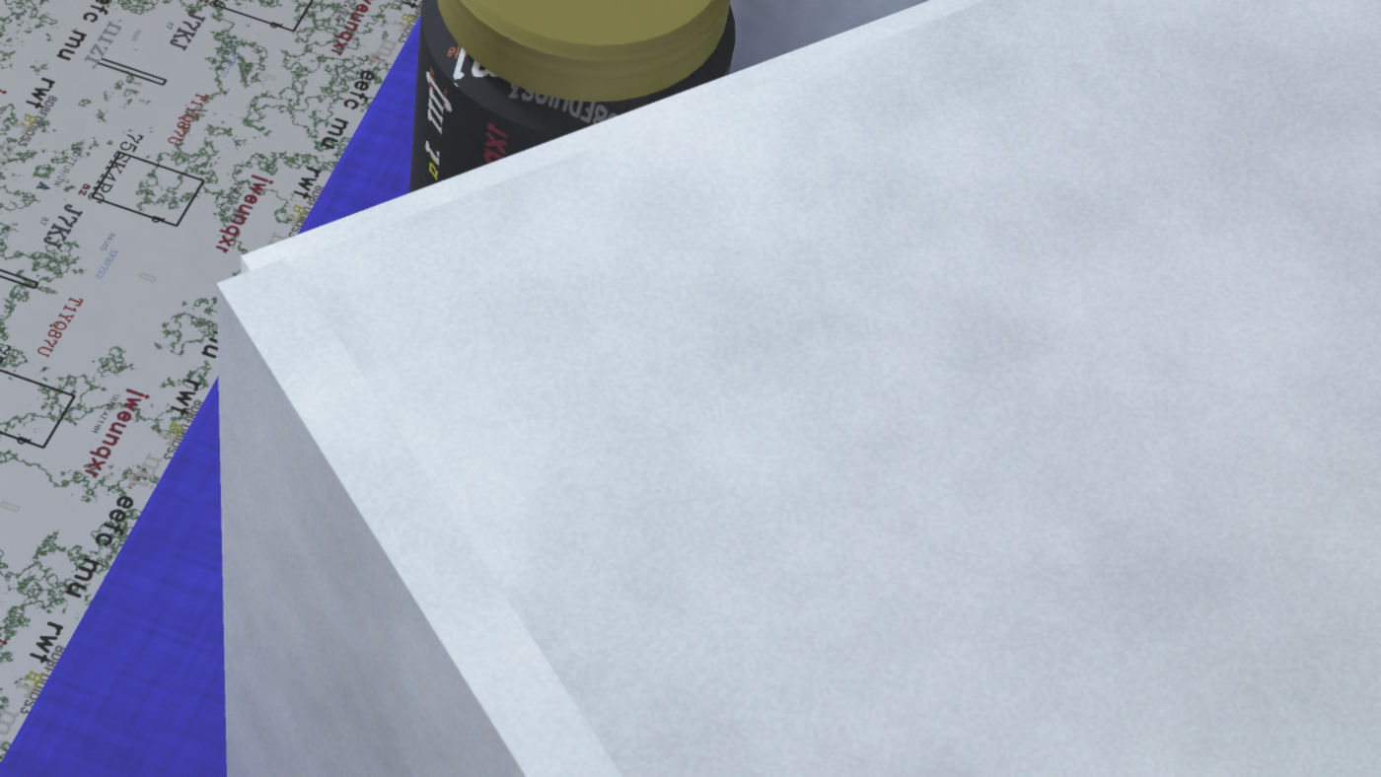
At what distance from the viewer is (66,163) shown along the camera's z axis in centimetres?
170.1

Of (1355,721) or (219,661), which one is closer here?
(1355,721)

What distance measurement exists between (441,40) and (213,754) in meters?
0.15

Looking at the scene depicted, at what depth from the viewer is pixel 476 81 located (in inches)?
20.11

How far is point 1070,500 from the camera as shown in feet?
1.30

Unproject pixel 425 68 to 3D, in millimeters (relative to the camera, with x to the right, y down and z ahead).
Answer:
(-51, -61, 524)

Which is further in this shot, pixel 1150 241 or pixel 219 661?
pixel 219 661

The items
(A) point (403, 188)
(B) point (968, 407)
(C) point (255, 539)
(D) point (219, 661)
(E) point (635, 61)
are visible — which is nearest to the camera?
(B) point (968, 407)

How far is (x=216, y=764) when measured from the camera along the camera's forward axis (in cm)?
55.3

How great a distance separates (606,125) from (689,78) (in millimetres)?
91

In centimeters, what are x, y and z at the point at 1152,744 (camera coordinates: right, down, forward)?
(6.3, 4.8, 37.3)

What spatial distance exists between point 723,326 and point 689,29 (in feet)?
0.36

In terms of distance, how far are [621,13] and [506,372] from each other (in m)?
0.12

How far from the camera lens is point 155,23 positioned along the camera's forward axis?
5.839ft

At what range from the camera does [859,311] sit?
1.351 feet

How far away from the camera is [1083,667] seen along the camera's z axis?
37.9cm

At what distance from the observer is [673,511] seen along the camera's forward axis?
0.39 metres

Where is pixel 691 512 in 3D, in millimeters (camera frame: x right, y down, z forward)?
(0, 17, 386)

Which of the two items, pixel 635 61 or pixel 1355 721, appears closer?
pixel 1355 721

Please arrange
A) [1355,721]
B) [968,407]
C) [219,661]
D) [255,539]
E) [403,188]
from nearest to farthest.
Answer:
1. [1355,721]
2. [968,407]
3. [255,539]
4. [219,661]
5. [403,188]

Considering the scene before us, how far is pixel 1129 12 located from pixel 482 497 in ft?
0.49

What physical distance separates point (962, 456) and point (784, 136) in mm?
64

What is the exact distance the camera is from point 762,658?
0.37 m
